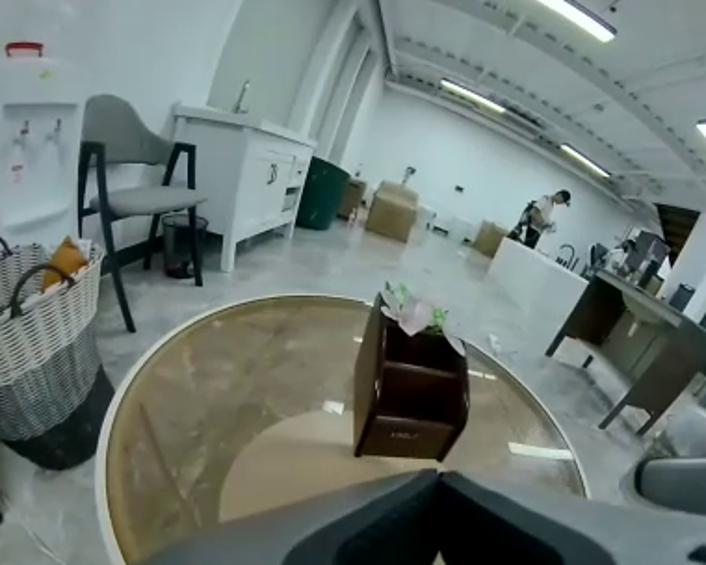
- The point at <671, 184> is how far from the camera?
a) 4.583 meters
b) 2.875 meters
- b
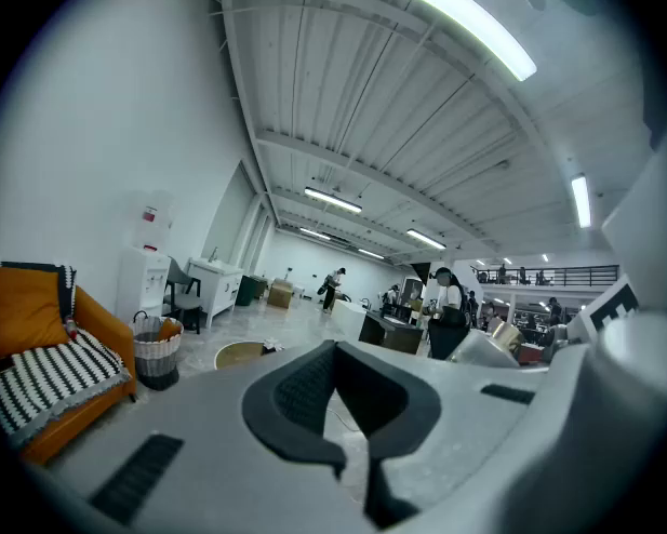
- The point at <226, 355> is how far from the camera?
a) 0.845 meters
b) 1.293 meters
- a
